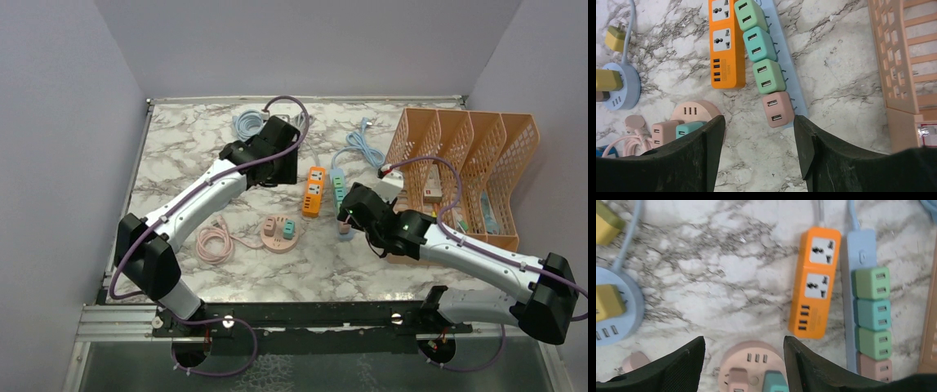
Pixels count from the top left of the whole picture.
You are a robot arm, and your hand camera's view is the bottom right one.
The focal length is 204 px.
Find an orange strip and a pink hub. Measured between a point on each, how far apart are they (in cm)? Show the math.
Orange strip: at (811, 322), depth ~ 30.0 cm
Pink hub: at (753, 362), depth ~ 30.3 cm
Gap across the image ~ 10.5 cm
Depth gap = 30.3 - 30.0 = 0.3 cm
Straight-line distance = sqrt(gap across the image**2 + depth gap**2) = sqrt(10.5**2 + 0.3**2) = 10.5 cm
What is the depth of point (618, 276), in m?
0.26
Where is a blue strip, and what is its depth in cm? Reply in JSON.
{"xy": [861, 249], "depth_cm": 29.2}
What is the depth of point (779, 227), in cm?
30.1
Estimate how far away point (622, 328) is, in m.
0.27
